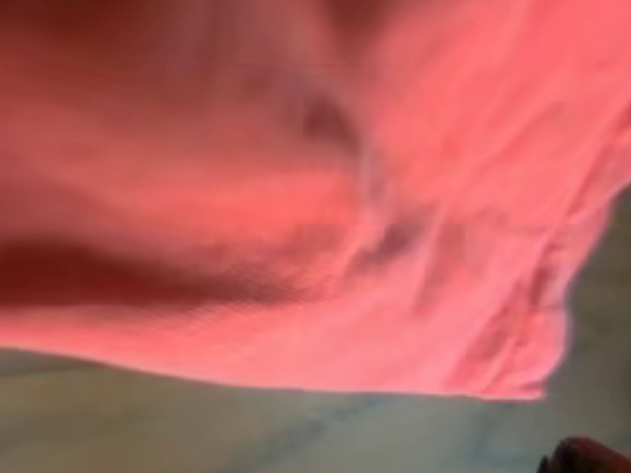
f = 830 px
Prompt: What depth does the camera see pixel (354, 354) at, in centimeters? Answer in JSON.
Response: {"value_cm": 18.6}

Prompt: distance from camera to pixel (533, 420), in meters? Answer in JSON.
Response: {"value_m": 0.281}

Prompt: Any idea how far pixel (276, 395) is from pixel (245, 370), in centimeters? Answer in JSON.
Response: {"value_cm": 1.5}

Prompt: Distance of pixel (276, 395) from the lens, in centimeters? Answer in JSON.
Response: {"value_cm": 17.3}

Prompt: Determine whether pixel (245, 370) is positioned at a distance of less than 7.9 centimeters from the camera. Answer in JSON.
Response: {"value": false}

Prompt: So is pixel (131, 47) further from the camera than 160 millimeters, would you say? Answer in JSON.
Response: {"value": false}

